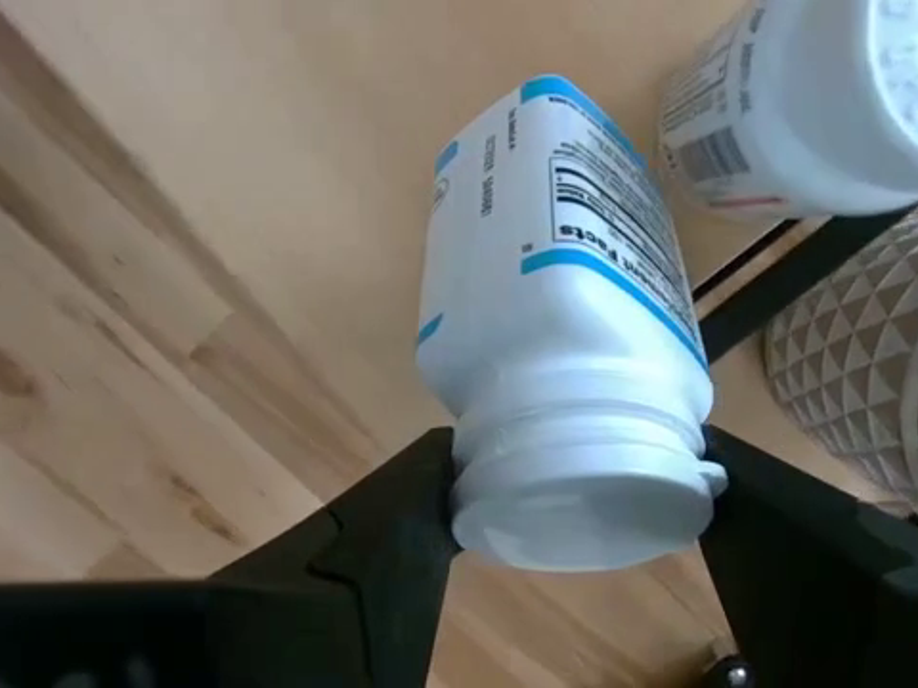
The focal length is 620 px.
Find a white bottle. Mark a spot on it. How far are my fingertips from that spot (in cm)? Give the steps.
Where the fingertips would meet: pixel (583, 454), depth ~ 10.9 cm
White bottle: pixel (559, 344), depth ~ 9.0 cm
Ahead = object depth - fingertip depth = 9.0 - 10.9 = -1.9 cm
Right of the fingertips ~ -0.5 cm
Down from the fingertips ~ -1.9 cm
Distance = sqrt(ahead**2 + right**2 + down**2) = sqrt((-1.9)**2 + (-0.5)**2 + (-1.9)**2) = 2.7 cm
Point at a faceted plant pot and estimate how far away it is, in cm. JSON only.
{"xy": [852, 337], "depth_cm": 24.7}
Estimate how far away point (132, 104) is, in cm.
16.4
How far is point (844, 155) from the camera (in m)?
0.094
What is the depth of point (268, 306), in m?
0.178
